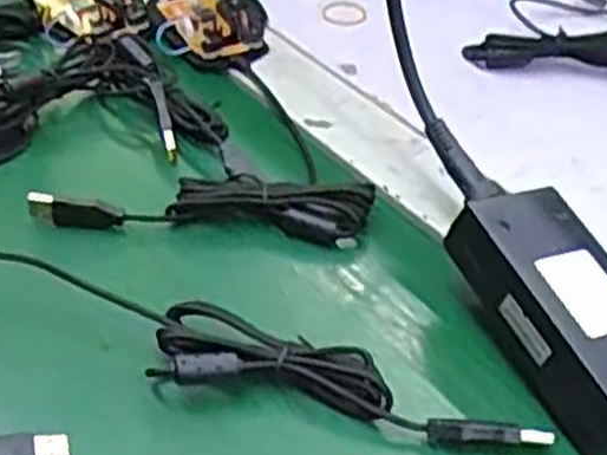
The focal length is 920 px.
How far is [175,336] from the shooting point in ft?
1.289

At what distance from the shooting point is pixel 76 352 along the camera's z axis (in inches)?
16.20

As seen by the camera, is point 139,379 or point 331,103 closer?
point 139,379

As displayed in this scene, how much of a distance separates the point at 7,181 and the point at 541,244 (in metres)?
0.291

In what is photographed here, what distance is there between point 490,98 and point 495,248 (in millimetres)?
181

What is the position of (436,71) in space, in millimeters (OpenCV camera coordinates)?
(79, -92, 557)

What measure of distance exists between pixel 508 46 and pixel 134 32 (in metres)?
0.240

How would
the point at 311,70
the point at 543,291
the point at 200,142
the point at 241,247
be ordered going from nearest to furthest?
1. the point at 543,291
2. the point at 241,247
3. the point at 200,142
4. the point at 311,70

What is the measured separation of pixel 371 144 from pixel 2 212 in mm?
206

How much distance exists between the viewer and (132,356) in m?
0.398

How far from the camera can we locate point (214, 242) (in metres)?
0.470

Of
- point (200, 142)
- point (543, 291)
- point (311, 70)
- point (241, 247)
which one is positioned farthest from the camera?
point (311, 70)

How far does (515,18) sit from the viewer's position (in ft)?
1.907

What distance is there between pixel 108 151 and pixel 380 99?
6.51 inches

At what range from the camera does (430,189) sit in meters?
0.501

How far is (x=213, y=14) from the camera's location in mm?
600

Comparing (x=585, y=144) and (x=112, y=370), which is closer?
(x=112, y=370)

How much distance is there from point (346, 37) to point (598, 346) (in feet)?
1.022

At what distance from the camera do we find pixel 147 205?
48.0 centimetres

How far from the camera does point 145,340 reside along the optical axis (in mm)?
397

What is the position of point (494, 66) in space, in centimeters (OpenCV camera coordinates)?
(11.7, -9.9, 58.0)

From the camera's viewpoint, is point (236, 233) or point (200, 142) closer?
point (236, 233)

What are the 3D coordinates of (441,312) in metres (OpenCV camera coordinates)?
(0.065, 0.041, 0.441)
